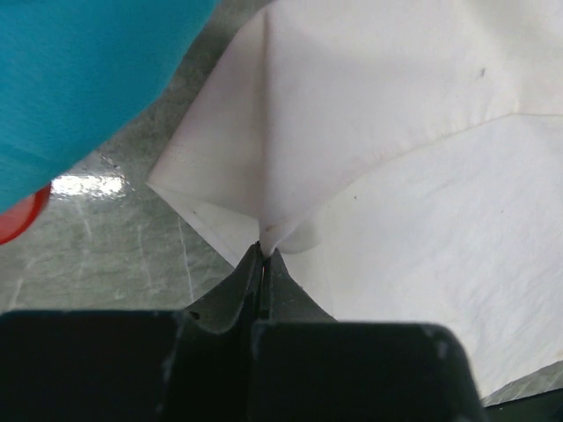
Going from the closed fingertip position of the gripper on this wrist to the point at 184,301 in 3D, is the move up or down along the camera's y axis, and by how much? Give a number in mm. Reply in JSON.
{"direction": "down", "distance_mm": 37}

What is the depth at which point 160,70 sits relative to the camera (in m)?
0.078

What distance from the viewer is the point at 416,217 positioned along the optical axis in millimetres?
243

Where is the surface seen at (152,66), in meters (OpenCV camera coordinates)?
(-0.028, -0.033, 0.076)

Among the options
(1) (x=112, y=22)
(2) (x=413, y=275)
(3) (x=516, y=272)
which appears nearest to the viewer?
(1) (x=112, y=22)

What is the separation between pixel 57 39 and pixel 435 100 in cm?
20.5

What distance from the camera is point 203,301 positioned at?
0.283 feet

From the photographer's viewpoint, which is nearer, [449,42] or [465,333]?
[449,42]

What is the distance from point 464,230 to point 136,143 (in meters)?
0.236

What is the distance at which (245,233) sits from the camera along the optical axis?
20.9 centimetres

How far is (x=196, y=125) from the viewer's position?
17.7 cm

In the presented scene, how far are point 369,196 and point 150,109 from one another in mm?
140

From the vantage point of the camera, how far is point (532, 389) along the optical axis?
15.45 inches

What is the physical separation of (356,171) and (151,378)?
0.196 metres

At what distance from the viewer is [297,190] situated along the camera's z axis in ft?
0.680

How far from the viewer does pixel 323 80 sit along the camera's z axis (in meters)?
0.187

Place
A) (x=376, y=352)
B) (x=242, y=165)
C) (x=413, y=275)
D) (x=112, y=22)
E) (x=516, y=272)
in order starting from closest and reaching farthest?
(x=376, y=352), (x=112, y=22), (x=242, y=165), (x=413, y=275), (x=516, y=272)

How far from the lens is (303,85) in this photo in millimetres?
185

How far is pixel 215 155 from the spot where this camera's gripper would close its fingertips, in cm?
6.8

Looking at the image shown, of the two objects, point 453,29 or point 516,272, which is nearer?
point 453,29

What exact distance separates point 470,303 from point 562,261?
0.104 meters

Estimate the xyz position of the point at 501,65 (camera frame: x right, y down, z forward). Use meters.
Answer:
(0.141, -0.094, 0.217)

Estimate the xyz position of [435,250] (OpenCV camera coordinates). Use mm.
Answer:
(118, 28, 261)

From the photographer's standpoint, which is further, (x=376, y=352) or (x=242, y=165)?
(x=242, y=165)

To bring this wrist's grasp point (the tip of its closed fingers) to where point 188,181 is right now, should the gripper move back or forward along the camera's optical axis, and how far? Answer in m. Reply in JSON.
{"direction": "forward", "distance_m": 0.038}

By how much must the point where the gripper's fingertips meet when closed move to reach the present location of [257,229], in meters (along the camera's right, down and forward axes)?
(-0.008, -0.008, 0.062)

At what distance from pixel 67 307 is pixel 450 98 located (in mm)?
262
